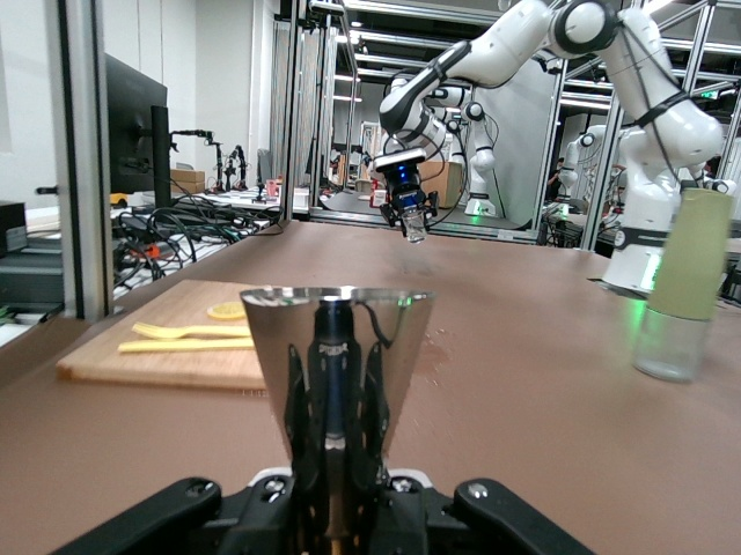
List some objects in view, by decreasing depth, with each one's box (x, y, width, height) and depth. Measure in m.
black computer monitor: [107, 54, 63, 153]; 1.177 m
wooden cutting board: [57, 280, 208, 110]; 0.609 m
yellow lemon slice: [207, 302, 38, 18]; 0.589 m
green bottle: [633, 188, 100, 194]; 0.538 m
yellow fork: [132, 323, 119, 17]; 0.486 m
yellow knife: [118, 338, 136, 15]; 0.465 m

